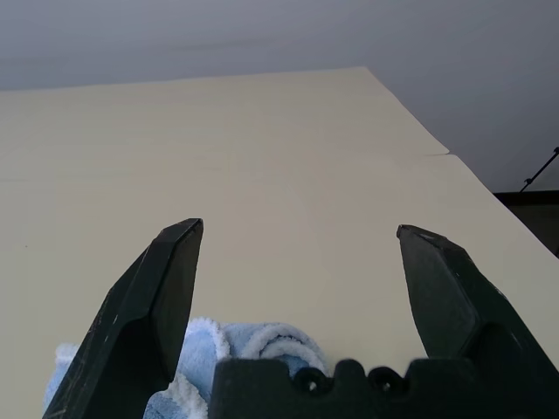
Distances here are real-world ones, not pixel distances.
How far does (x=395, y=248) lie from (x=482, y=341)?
22.9cm

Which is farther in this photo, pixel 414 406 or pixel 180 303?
pixel 180 303

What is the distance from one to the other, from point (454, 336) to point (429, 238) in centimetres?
3.1

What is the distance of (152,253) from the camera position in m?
0.093

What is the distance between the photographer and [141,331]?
0.075 metres

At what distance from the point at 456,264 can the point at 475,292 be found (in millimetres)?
11

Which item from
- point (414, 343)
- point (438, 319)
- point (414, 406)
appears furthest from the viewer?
point (414, 343)

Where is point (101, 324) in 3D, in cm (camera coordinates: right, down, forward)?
(-3.7, 2.5, 7.3)

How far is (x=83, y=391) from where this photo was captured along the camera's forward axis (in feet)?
0.197

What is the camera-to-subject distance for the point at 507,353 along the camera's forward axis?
7.2 cm

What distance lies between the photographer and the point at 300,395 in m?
0.057

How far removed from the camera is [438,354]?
9.2 centimetres

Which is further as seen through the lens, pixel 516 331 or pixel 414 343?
pixel 414 343

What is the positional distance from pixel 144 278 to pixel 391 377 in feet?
0.195

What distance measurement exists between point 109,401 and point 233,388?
0.086 ft

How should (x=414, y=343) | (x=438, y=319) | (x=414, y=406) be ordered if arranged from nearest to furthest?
(x=414, y=406)
(x=438, y=319)
(x=414, y=343)

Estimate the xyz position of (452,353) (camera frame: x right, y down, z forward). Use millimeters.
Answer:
(44, 36, 85)

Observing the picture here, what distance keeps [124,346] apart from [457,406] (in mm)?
64

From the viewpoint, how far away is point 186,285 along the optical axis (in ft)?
0.339

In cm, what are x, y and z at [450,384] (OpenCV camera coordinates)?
(3.1, 3.1, 5.9)

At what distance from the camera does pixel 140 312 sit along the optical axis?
75 millimetres

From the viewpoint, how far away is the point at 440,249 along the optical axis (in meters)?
0.097

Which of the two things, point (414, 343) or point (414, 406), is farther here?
point (414, 343)
